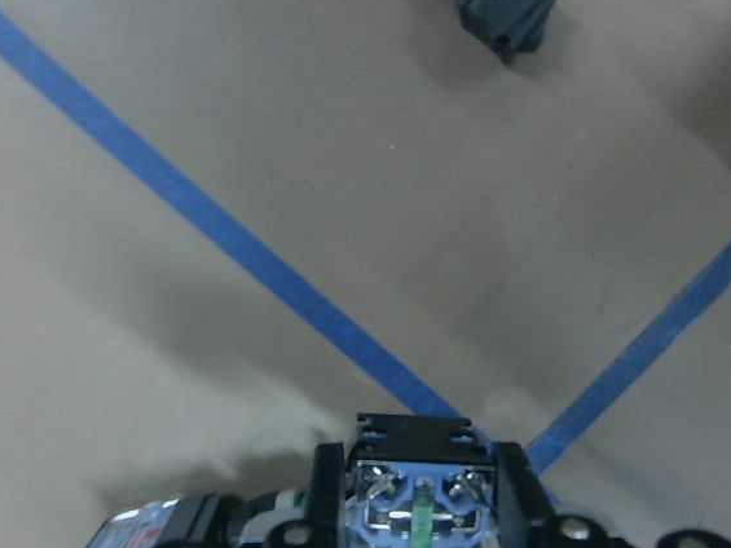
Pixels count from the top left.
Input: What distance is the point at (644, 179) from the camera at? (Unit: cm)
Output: 18.5 cm
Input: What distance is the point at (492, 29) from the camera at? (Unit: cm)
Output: 16.4 cm
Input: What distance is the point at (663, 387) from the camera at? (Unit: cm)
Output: 19.6 cm
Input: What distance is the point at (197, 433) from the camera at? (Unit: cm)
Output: 19.6 cm
